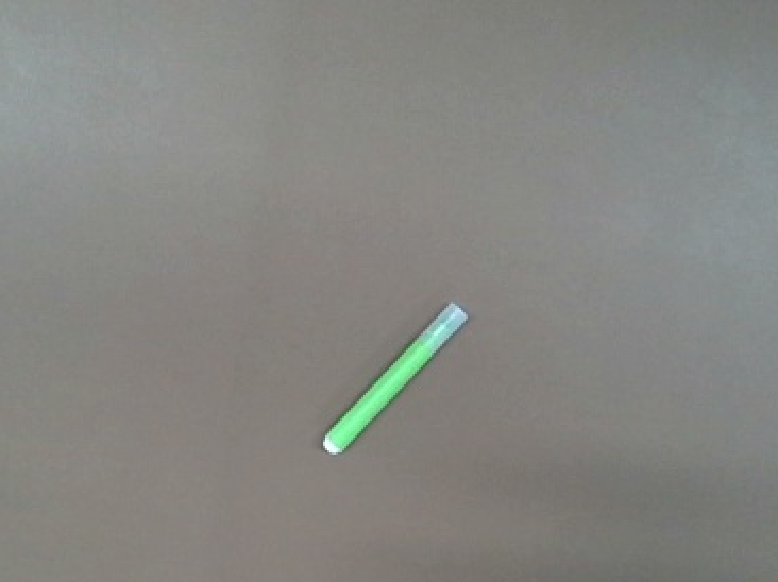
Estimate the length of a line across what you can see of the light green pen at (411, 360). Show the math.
Real size ≈ 13.4 cm
Edges: (327, 450), (461, 308)
Size in the image = √((461 − 327)² + (450 − 308)²) = 195 px
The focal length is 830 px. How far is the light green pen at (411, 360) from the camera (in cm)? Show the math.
Depth = focal length × real size / size in the image = 830 × 13.4 / 195 = 57.0 cm
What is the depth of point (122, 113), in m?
0.543
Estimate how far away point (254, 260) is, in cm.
55.9
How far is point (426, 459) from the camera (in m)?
0.582
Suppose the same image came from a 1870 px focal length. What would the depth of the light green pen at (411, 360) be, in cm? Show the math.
Depth = focal length × real size / size in the image = 1870 × 13.4 / 195 = 128.5 cm
